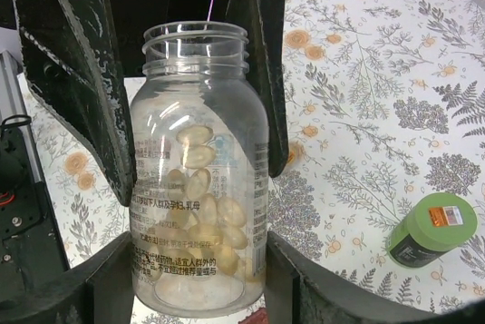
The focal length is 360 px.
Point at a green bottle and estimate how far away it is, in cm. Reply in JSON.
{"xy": [440, 223], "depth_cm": 31.5}
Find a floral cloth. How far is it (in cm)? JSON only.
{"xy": [385, 50], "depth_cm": 52.4}
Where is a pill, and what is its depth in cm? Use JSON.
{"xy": [230, 211], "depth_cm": 11.1}
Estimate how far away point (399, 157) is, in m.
0.456
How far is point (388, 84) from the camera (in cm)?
50.0
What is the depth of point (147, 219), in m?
0.114
